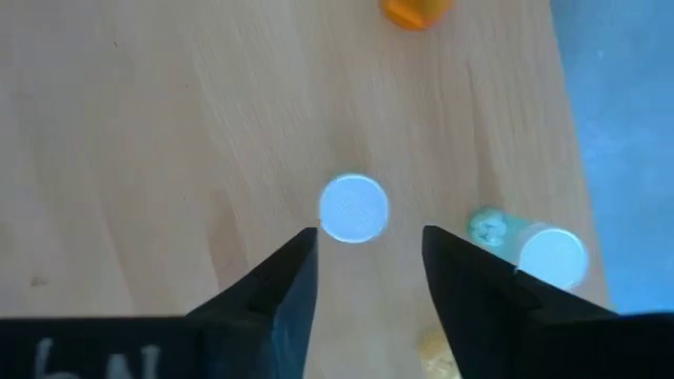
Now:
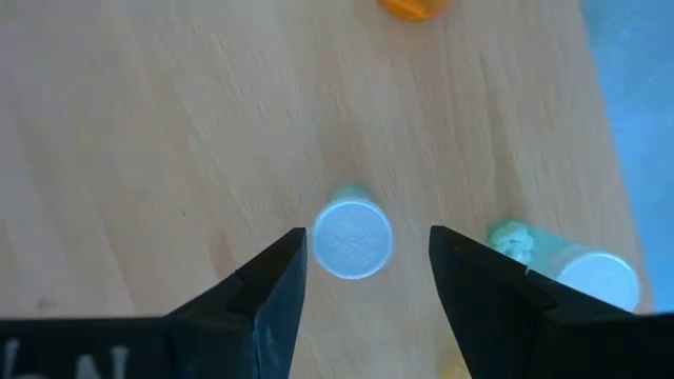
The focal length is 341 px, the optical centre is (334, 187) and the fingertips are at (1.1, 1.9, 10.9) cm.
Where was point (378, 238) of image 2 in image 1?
[376, 210]
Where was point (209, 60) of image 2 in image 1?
[230, 52]
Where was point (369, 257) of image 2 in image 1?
[368, 226]
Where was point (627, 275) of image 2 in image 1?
[576, 246]
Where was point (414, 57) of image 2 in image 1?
[411, 63]
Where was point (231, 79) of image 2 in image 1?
[249, 71]
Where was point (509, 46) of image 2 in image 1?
[493, 58]
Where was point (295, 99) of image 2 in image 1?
[306, 93]
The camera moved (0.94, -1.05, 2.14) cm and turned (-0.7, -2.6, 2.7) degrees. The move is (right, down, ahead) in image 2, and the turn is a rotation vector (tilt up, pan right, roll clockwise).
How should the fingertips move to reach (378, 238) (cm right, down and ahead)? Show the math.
Match in image 1: (376, 210)
Lens distortion: small
Corrected for the turn = (376, 210) rotated by (0.7, 2.6, -2.7) degrees = (393, 204)
Disparity in y = 204 - 238 = -34 px
Pixels from centre = 204 - 187 = 17 px
Depth = (focal length · move down - pixels from centre · move ahead) / disparity = (341 · (-1.05) - 17 · 2.14) / (-34) = (-358.05 - 36.38) / (-34) = -394.43 / (-34) = 11.6 cm
Right of the camera = (x - centre x) · depth / focal length = (378 - 334) · 11.6 / 341 = 1.5 cm
Down from the camera = (y - centre y) · depth / focal length = (238 - 187) · 11.6 / 341 = 1.7 cm
Offset = (right, down, depth) - fingertips = (1.5, 1.7, 11.6) - (1.1, 1.9, 10.9) = (0.4, -0.2, 0.7) cm
Between the fingers? maybe
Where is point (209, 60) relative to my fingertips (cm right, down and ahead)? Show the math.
Match in image 1: (230, 52)
Lens distortion: small
Corrected for the turn = (230, 52) rotated by (0.7, 2.6, -2.7) degrees = (240, 54)
Disparity in x = 240 - 209 = 31 px
Pixels from centre = 240 - 334 = -94 px
Depth = (focal length · move right - pixels from centre · move ahead) / disparity = (341 · 0.94 - (-94) · 2.14) / 31 = (320.54 - (-201.16)) / 31 = 521.7 / 31 = 16.8 cm
Right of the camera = (x - centre x) · depth / focal length = (209 - 334) · 16.8 / 341 = -6.2 cm
Down from the camera = (y - centre y) · depth / focal length = (60 - 187) · 16.8 / 341 = -6.3 cm
Offset = (right, down, depth) - fingertips = (-6.2, -6.3, 16.8) - (1.1, 1.9, 10.9) = (-7.3, -8.2, 5.9) cm
Between the fingers? no
